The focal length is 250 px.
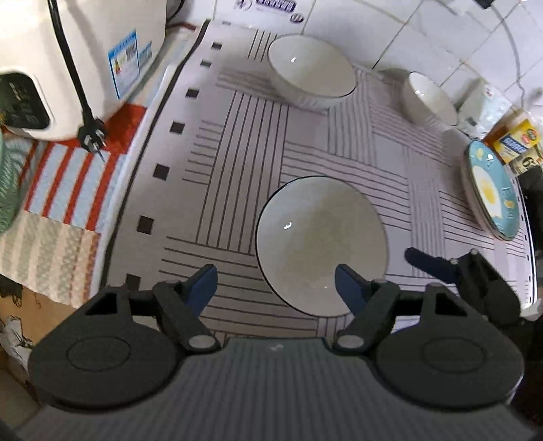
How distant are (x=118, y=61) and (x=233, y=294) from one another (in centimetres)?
25.3

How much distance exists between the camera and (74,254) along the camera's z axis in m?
0.193

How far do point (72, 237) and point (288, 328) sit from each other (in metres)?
0.238

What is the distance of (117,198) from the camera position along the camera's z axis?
22.0 cm

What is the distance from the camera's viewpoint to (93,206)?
0.213 metres

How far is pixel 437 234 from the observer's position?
1.022 ft

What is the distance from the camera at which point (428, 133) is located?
38.4 centimetres

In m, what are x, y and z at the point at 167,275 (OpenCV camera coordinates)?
(-0.098, 0.060, 0.213)

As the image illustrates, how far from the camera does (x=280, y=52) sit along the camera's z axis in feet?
0.911

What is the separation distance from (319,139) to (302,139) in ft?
0.073

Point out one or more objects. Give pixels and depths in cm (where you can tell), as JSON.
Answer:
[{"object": "small bowl", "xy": [429, 98], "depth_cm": 37.2}, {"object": "medium bowl", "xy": [311, 71], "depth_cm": 31.2}, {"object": "blue egg-print plates", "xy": [491, 189], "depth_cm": 36.3}, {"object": "large white bowl", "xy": [321, 244]}]

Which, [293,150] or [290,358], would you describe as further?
[293,150]

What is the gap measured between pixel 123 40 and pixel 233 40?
204 mm

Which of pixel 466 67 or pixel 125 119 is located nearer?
pixel 125 119

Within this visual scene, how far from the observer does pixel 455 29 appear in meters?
0.262

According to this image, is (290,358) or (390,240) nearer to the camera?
(290,358)

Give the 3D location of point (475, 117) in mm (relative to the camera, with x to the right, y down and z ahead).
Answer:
(420, -194, 380)

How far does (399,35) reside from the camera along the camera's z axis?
1.040 feet
